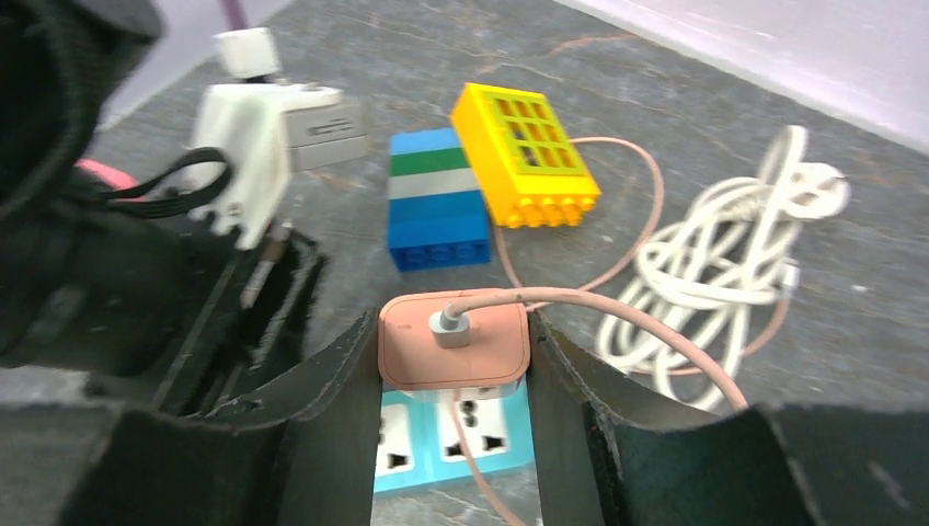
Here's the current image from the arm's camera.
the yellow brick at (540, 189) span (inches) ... 4.0
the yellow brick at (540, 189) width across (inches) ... 2.7
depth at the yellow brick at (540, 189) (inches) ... 11.2
